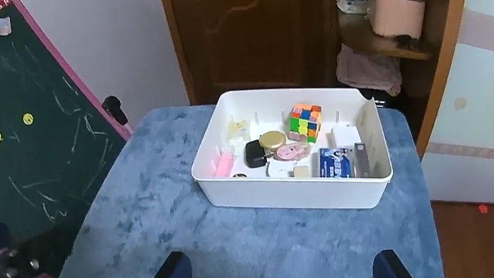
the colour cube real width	6.0 cm
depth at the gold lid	57.7 cm
